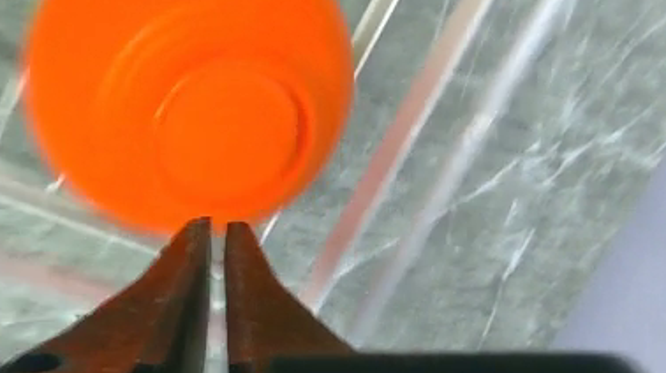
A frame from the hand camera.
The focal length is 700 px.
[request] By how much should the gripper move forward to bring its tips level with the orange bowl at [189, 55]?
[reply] 6.0 centimeters
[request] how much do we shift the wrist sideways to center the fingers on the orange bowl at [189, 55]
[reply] left: 0.9 centimeters
